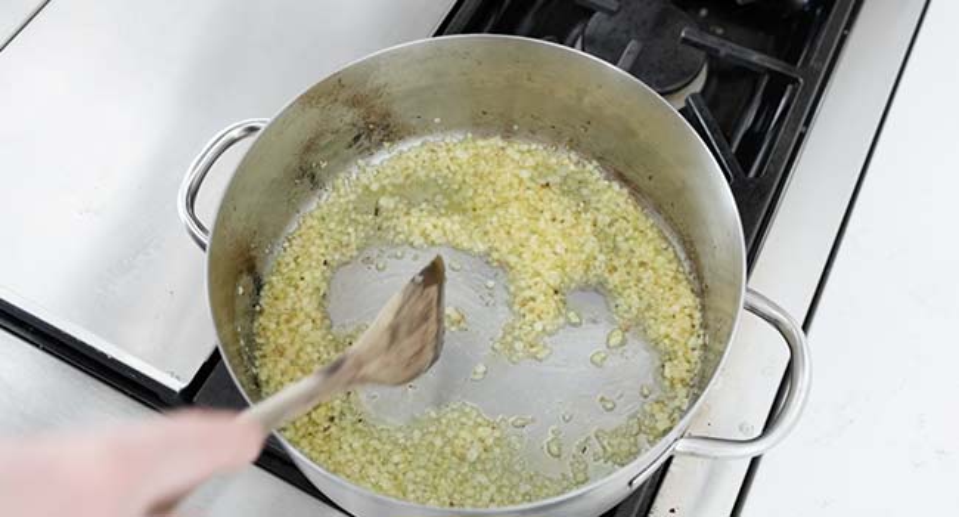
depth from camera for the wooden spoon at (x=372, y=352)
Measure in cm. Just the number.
68.2
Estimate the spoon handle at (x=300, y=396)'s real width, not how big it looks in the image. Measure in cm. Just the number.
1.3
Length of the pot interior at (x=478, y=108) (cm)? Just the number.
30.9
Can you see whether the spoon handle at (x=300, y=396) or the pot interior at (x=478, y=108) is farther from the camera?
pot interior
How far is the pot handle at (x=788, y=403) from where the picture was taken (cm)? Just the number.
72.2
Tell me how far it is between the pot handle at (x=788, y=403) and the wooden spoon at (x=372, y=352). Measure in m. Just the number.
0.210
